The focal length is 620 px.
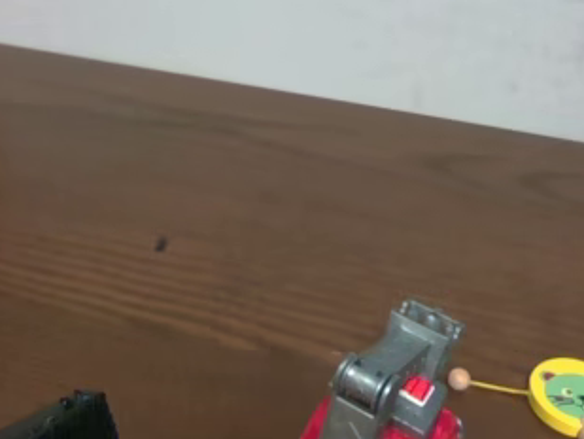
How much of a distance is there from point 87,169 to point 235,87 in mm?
199

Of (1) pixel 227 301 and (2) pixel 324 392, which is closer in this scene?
(2) pixel 324 392

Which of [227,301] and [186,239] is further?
[186,239]

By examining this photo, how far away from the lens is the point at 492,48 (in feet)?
1.79

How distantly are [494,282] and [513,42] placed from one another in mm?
265

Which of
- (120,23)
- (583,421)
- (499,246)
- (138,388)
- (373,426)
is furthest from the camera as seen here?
(120,23)

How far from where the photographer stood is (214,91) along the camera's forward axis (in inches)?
24.85

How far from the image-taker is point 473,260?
40.6 cm

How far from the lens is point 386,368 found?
20.2cm

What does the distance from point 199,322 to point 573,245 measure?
0.27 m

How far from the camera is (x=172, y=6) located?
629 mm

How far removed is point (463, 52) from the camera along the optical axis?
1.830ft

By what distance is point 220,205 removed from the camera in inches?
17.99

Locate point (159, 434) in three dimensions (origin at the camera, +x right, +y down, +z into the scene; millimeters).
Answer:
(-59, 98, 294)

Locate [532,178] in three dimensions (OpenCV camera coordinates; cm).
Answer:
(20.6, -3.5, 50.2)

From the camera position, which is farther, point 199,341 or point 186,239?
point 186,239

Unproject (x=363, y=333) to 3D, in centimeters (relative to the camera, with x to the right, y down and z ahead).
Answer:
(4.1, 6.5, 34.8)

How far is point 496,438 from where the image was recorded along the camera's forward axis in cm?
28.6

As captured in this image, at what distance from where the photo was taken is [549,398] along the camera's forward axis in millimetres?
294

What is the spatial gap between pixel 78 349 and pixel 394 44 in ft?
1.28

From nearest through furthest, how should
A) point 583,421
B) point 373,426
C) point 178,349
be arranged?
1. point 373,426
2. point 583,421
3. point 178,349

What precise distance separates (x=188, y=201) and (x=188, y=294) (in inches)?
4.04

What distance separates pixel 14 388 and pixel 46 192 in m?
0.18
